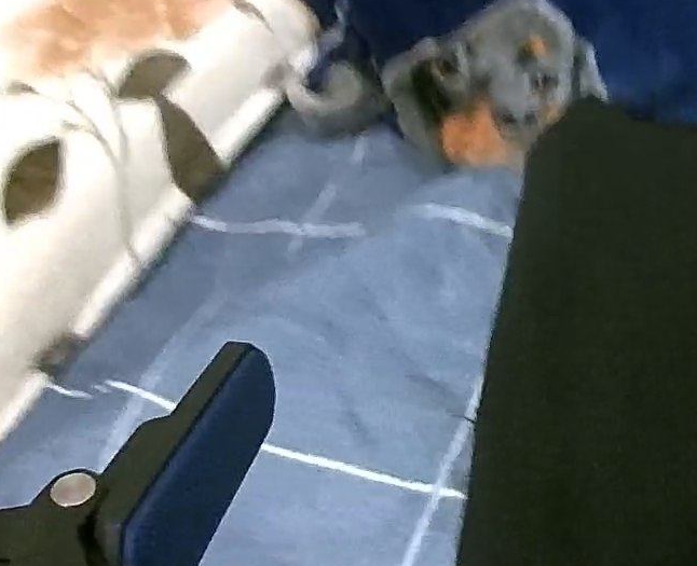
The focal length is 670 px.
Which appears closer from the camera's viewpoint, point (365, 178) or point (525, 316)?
point (525, 316)

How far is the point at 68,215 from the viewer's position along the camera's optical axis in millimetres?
326

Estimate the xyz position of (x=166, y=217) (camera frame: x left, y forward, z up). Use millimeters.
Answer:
(103, 364, 33)

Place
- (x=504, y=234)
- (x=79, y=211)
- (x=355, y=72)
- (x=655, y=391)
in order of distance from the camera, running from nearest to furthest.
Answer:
(x=655, y=391) < (x=504, y=234) < (x=79, y=211) < (x=355, y=72)

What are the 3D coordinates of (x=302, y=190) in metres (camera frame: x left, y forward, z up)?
(0.026, 0.364, 0.050)

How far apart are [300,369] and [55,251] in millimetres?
151

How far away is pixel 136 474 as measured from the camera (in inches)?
3.29

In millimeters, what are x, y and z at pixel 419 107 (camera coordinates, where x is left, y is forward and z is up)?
(-36, 334, 91)

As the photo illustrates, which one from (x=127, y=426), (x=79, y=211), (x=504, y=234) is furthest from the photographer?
(x=79, y=211)

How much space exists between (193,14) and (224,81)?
0.200 ft

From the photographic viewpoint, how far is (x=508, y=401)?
19.5 centimetres

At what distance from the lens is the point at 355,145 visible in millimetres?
379

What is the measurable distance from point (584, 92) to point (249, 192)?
19.6 centimetres

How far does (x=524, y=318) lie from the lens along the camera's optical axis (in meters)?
0.209

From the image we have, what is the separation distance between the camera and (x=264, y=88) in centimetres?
41.8

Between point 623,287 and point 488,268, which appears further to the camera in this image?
point 488,268

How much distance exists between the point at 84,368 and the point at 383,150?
200mm

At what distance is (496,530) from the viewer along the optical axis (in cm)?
17.3

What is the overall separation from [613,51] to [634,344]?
14.2 cm

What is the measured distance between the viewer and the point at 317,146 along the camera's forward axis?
0.392m

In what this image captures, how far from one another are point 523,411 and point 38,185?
0.883ft

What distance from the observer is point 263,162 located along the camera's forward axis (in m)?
0.395

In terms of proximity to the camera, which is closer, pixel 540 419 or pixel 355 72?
pixel 540 419
